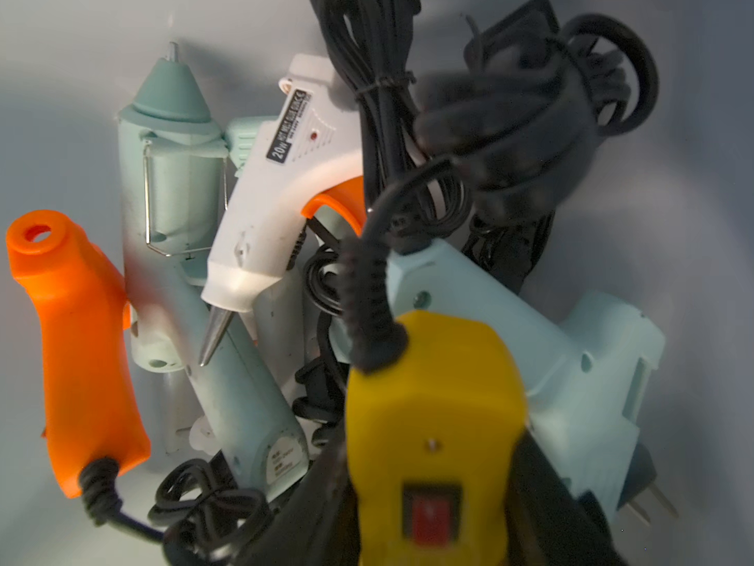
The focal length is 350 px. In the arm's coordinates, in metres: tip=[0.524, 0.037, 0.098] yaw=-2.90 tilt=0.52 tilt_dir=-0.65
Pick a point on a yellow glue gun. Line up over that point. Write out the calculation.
Yellow glue gun: at (434, 407)
Where the gripper would land: (437, 444)
Offset right in the picture ≈ 0.008 m
Offset up in the picture ≈ 0.025 m
Picture right, in the arm's axes = (cos(yaw), sin(yaw)) = (cos(-2.90), sin(-2.90)) = (-0.971, -0.239)
Picture up, in the arm's axes = (-sin(yaw), cos(yaw)) = (0.239, -0.971)
Move = offset right × picture right + offset up × picture up = 0.008 × (-0.971, -0.239) + 0.025 × (0.239, -0.971) = (-0.002, -0.026) m
New position = tip + move = (0.524, 0.037) + (-0.002, -0.026) = (0.522, 0.011) m
Distance to move = √((-0.002)² + (-0.026)²) = 0.026 m
Lined up to begin with (within 0.02 m)? 0.026 ≥ 0.02, so no
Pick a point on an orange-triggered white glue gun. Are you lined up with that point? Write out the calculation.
Orange-triggered white glue gun: at (290, 170)
Where the gripper would land: (437, 444)
Offset right in the picture ≈ -0.060 m
Offset up in the picture ≈ 0.073 m
Picture right, in the arm's axes = (cos(yaw), sin(yaw)) = (cos(-2.90), sin(-2.90)) = (-0.971, -0.239)
Picture up, in the arm's axes = (-sin(yaw), cos(yaw)) = (0.239, -0.971)
Move = offset right × picture right + offset up × picture up = -0.060 × (-0.971, -0.239) + 0.073 × (0.239, -0.971) = (0.076, -0.057) m
New position = tip + move = (0.524, 0.037) + (0.076, -0.057) = (0.600, -0.020) m
Distance to move = √(0.076² + (-0.057)²) = 0.095 m
Lined up (within 0.02 m)? 0.095 ≥ 0.02, so no
